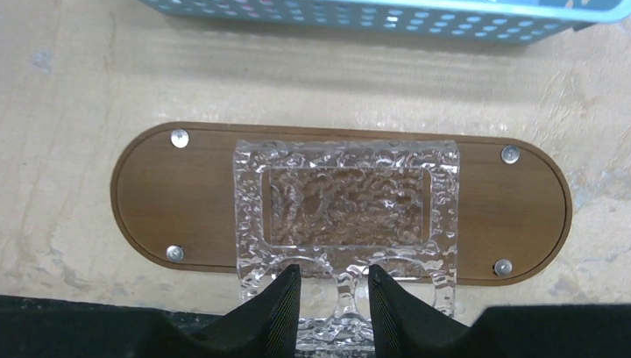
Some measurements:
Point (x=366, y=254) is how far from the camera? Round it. Roughly 0.17 meters.
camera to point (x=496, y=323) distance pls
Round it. Roughly 0.04 meters.
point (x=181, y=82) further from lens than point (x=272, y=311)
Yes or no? Yes.
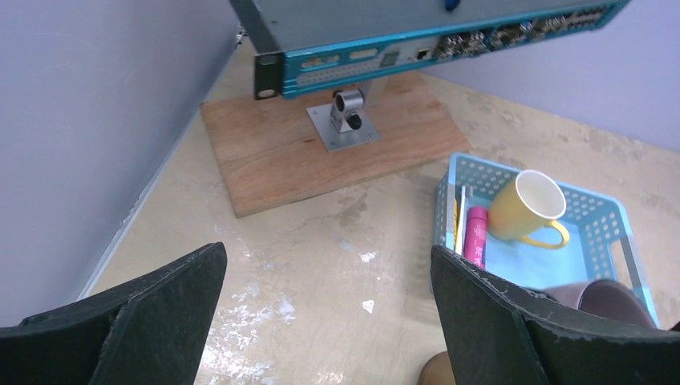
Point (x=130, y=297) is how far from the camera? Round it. Roughly 0.09 meters.
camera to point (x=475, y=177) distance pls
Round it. Roughly 0.56 meters.
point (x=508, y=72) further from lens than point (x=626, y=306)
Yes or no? Yes.
